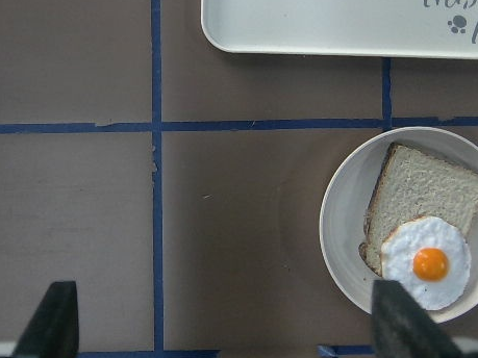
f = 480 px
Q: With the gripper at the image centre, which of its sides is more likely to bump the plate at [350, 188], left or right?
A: Right
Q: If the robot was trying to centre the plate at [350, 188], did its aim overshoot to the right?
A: No
